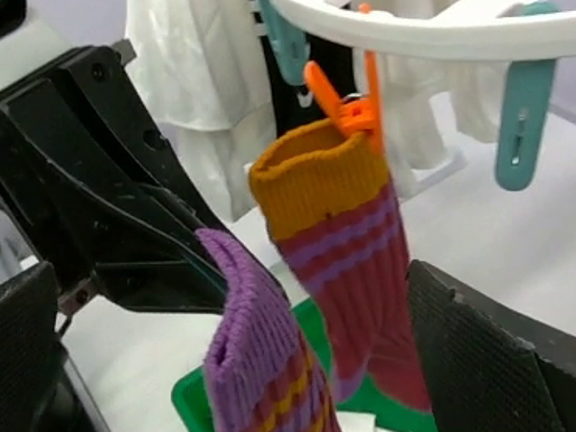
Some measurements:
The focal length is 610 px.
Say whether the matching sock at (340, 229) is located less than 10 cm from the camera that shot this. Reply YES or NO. NO
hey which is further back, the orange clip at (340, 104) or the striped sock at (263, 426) the orange clip
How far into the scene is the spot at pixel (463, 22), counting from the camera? 20.8 cm
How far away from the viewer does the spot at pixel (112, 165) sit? 21.9 cm
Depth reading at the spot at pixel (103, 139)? 22.6 cm
